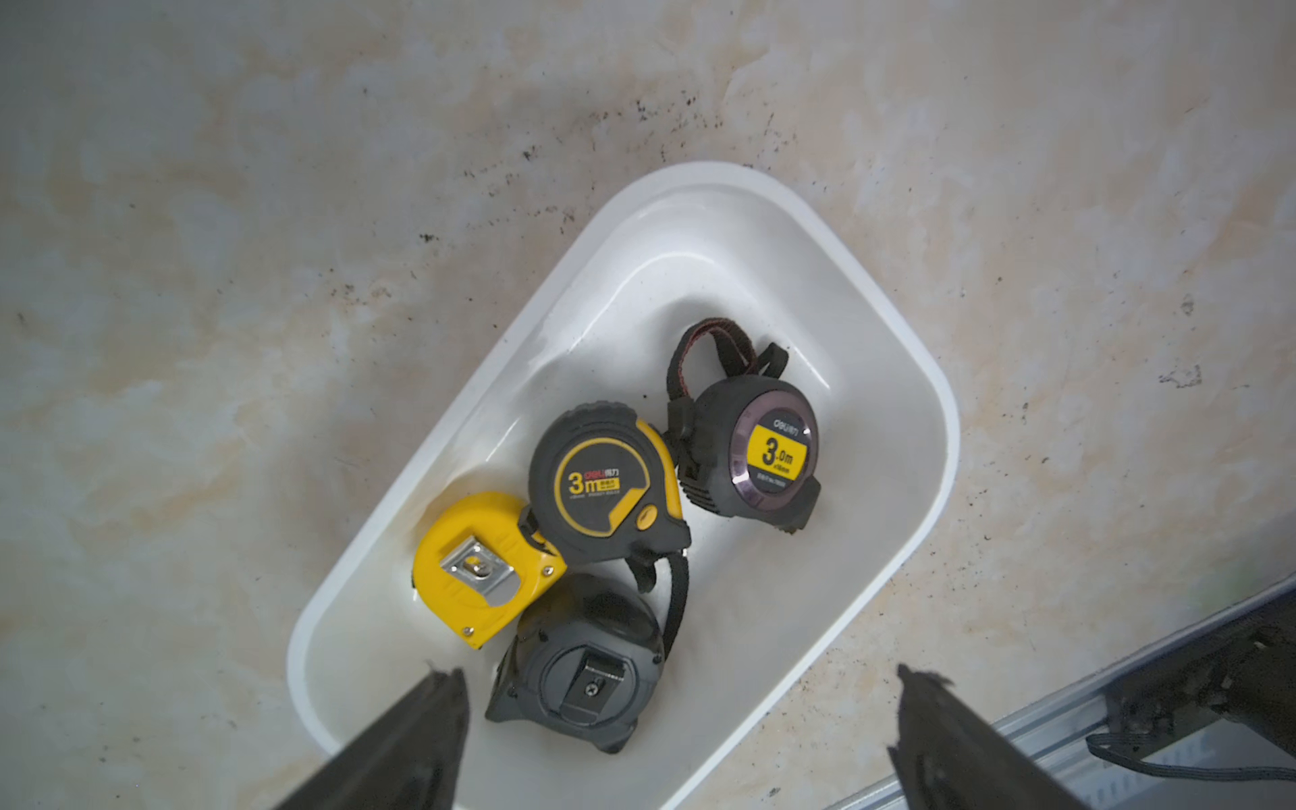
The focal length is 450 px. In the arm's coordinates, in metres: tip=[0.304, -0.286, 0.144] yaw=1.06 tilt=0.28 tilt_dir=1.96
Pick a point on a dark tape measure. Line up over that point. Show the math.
Dark tape measure: pixel (744, 437)
Spot straight below the gripper: (623, 502)
Error right in the image ≈ 0.048 m
Error up in the image ≈ 0.026 m
Image right, in the arm's axes = (cos(yaw), sin(yaw)) = (cos(1.06), sin(1.06)) = (0.489, 0.872)
Image up, in the arm's axes = (-sin(yaw), cos(yaw)) = (-0.872, 0.489)
Move = error right × image right + error up × image up = 0.048 × (0.489, 0.872) + 0.026 × (-0.872, 0.489) = (0.001, 0.055) m
Target = tip + move = (0.304, -0.286) + (0.001, 0.055) = (0.305, -0.231) m
Distance to move = √(0.001² + 0.055²) = 0.055 m
Already lined up (within 0.02 m)? 0.055 ≥ 0.02, so no
